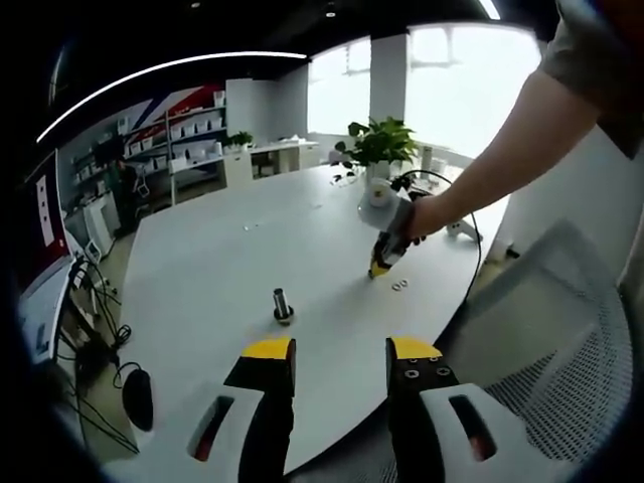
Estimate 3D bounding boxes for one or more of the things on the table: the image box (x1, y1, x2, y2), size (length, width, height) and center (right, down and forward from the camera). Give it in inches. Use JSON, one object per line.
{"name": "metal cylinder", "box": [273, 288, 290, 319], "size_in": [0.8, 0.6, 2.6], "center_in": [-2.6, 4.3, 12.9]}

